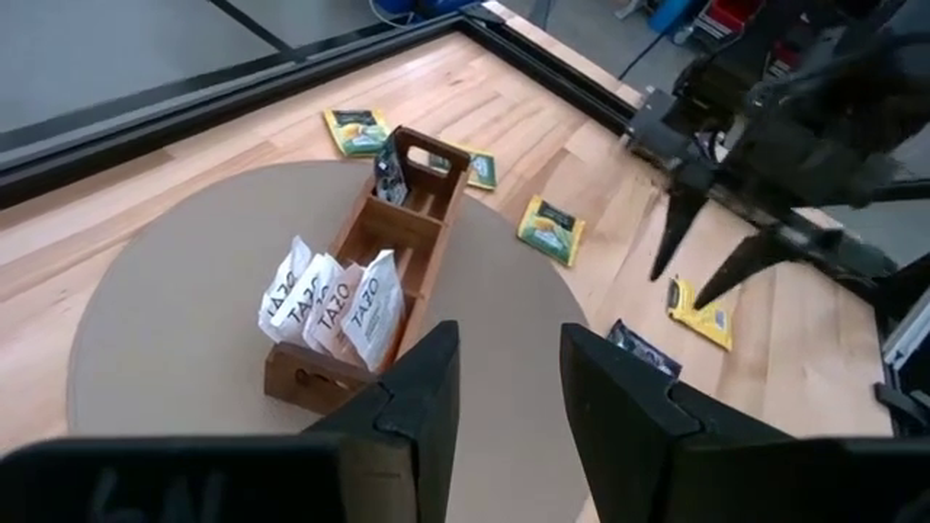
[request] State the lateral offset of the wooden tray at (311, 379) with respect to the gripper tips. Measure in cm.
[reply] 10.4 cm left, roughly.
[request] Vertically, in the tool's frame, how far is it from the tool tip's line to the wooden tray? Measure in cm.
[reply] You need 10.3 cm down.
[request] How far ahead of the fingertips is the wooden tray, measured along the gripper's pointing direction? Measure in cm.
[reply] Close to 14.1 cm.
